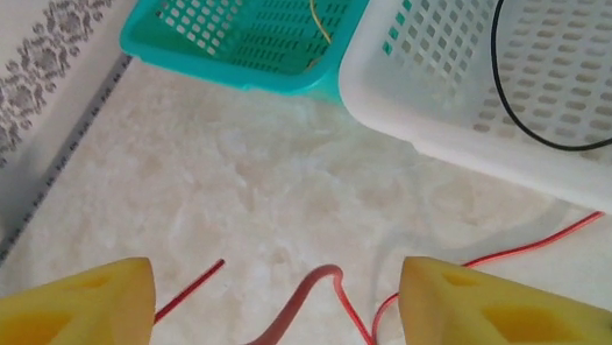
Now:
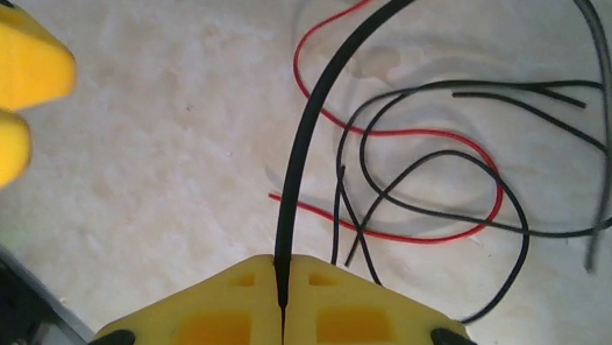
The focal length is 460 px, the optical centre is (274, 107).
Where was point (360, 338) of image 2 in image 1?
on the gripper
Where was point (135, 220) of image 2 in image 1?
out of view
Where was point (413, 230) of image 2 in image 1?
out of view
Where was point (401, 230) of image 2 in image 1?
out of view
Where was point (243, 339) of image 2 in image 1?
on the gripper
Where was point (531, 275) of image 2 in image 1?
out of view
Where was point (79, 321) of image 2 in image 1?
out of view
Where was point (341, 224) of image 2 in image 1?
out of view
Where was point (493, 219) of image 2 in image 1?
out of view
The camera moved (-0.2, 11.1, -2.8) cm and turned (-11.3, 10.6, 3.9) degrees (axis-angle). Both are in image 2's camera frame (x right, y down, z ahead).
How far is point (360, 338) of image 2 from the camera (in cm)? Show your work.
In image 1: it moves with the camera, so can't triangulate
Estimated depth ≈ 7.2 cm
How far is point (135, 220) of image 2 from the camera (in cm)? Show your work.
In image 1: out of view, so can't triangulate
Estimated depth ≈ 37.6 cm
